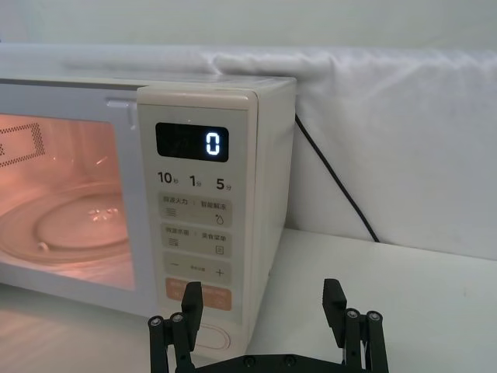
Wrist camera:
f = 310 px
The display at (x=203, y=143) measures 23 millimeters across.
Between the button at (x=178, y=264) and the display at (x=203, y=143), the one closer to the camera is the display.
